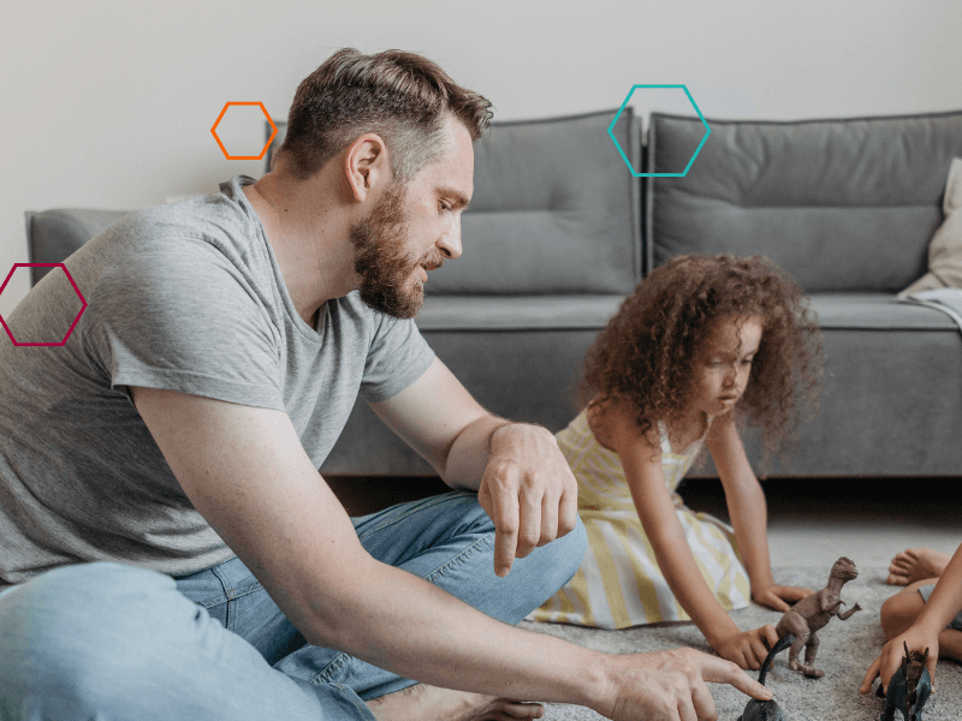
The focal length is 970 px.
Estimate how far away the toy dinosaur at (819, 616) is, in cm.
105.9
